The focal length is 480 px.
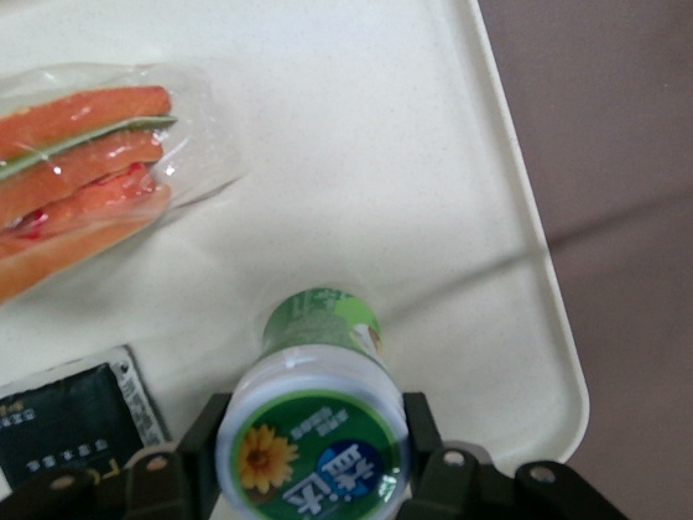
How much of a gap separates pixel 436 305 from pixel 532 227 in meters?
0.054

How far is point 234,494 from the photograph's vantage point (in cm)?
13.2

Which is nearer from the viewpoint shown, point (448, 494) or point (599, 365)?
point (448, 494)

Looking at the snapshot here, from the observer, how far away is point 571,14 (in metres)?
0.193

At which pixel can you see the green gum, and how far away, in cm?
[317, 321], 17.1 cm

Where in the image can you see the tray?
(385,134)

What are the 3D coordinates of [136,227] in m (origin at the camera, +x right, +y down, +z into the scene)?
(-0.078, -0.012, 0.177)

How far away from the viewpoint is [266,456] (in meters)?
0.130

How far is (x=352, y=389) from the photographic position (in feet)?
0.419

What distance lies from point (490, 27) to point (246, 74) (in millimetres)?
102

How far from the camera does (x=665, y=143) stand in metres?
0.204

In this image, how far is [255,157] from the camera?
19.7 cm

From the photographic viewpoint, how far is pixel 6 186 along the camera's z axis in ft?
0.417

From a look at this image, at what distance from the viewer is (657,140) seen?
0.203 metres

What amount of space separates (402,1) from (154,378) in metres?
0.192

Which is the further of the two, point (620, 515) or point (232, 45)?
point (232, 45)

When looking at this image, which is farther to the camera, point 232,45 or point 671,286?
point 671,286

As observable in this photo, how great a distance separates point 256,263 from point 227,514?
12.1cm

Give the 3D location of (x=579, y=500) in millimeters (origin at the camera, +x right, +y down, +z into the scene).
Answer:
(44, 46, 90)
